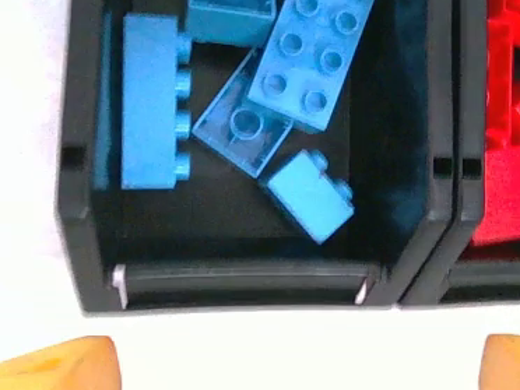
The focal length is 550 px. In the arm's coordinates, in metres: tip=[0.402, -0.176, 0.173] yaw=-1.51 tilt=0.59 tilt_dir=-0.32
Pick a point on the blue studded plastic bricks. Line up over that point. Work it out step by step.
Blue studded plastic bricks: pixel (274, 73)
Going straight down, the gripper lands at: (224, 282)
Gap right in the image ≈ 0.017 m
Gap up in the image ≈ 0.074 m
Image right, in the arm's axes = (cos(yaw), sin(yaw)) = (cos(-1.51), sin(-1.51)) = (0.061, -0.998)
Image up, in the arm's axes = (-sin(yaw), cos(yaw)) = (0.998, 0.061)
Move = gap right × image right + gap up × image up = 0.017 × (0.061, -0.998) + 0.074 × (0.998, 0.061) = (0.075, -0.012) m
Goal = tip + move = (0.402, -0.176) + (0.075, -0.012) = (0.477, -0.188) m
Distance to move = √(0.075² + (-0.012)²) = 0.076 m
Lined up before moving (within 0.02 m)? 0.076 ≥ 0.02, so no
